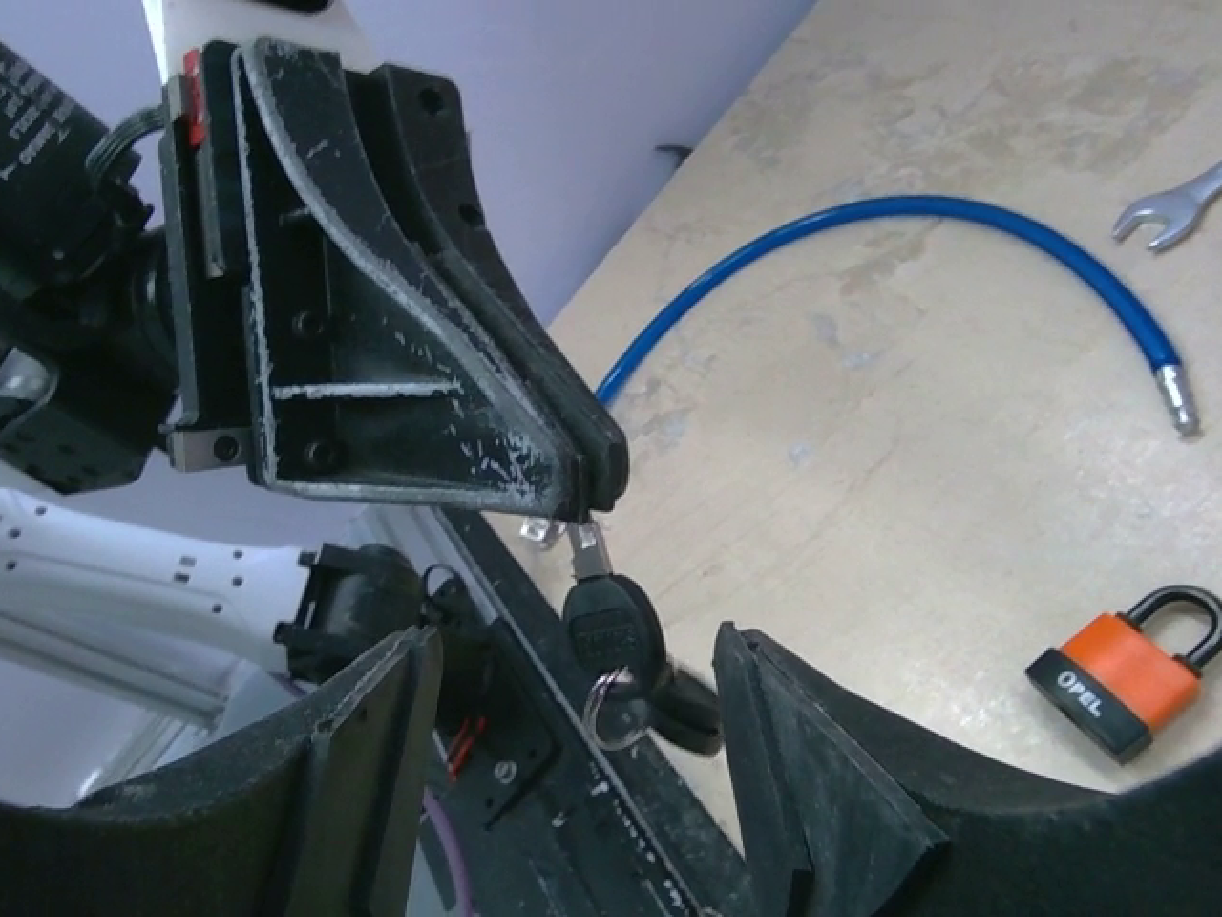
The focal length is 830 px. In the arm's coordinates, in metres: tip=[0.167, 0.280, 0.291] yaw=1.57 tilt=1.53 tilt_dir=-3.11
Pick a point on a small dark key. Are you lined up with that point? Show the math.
Small dark key: pixel (611, 619)
Going straight down, the gripper lands at: (600, 629)
Gap right in the picture: about 0.002 m
Gap up in the picture: about 0.001 m
Picture right, in the arm's axes = (cos(yaw), sin(yaw)) = (cos(1.57), sin(1.57)) = (0.001, 1.000)
Picture up, in the arm's axes = (-sin(yaw), cos(yaw)) = (-1.000, 0.001)
Move = gap right * picture right + gap up * picture up = 0.002 * (0.001, 1.000) + 0.001 * (-1.000, 0.001) = (-0.001, 0.002) m
New position = tip + move = (0.167, 0.280) + (-0.001, 0.002) = (0.166, 0.282) m
Distance to move = sqrt((-0.001)^2 + 0.002^2) = 0.002 m
Lined up (within 0.02 m)? 0.002 < 0.02, so yes
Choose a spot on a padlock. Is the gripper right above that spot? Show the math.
Padlock: pixel (1112, 679)
Going straight down, the gripper lands at: (600, 629)
Gap right in the picture: about 0.053 m
Gap up in the picture: about 0.067 m (as if seen from straight overhead; perspective puts the point's pixel below the landing spot)
Picture right, in the arm's axes = (cos(yaw), sin(yaw)) = (cos(1.57), sin(1.57)) = (0.001, 1.000)
Picture up, in the arm's axes = (-sin(yaw), cos(yaw)) = (-1.000, 0.001)
Move = gap right * picture right + gap up * picture up = 0.053 * (0.001, 1.000) + 0.067 * (-1.000, 0.001) = (-0.067, 0.053) m
New position = tip + move = (0.167, 0.280) + (-0.067, 0.053) = (0.100, 0.333) m
Distance to move = sqrt((-0.067)^2 + 0.053^2) = 0.085 m
Lined up (within 0.02 m)? 0.085 >= 0.02, so no
